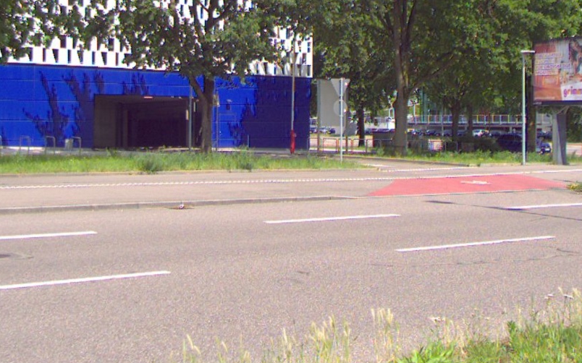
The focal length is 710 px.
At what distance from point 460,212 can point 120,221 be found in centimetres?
623

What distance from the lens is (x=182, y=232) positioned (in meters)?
9.91

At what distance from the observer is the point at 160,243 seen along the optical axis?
8698 mm

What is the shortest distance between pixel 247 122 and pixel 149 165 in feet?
81.5

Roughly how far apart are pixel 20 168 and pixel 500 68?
92.9 ft

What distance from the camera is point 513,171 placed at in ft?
83.4

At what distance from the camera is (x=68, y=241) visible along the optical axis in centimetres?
894

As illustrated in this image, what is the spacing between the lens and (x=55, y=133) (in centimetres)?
3770

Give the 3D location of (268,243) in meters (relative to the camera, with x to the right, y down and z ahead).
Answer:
(-0.30, 0.75, 9.20)

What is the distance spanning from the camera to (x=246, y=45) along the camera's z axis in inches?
938

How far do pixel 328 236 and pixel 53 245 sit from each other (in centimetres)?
366

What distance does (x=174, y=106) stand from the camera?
177 feet

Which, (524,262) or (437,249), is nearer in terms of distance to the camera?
(524,262)

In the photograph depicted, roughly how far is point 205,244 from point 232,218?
10.1ft

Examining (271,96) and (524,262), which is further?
(271,96)

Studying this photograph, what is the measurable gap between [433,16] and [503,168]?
10.3 m

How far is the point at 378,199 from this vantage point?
52.5 feet

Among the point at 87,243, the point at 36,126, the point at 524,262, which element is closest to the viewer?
the point at 524,262

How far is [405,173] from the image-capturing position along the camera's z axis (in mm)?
23195

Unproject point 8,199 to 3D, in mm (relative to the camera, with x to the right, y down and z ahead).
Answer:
(-5413, 354, 13260)

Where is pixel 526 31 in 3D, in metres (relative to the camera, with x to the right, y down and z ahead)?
(11.90, -7.41, 37.14)

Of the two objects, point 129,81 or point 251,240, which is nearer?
point 251,240

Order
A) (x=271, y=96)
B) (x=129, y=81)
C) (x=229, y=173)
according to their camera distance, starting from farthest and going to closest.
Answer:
(x=271, y=96) > (x=129, y=81) > (x=229, y=173)
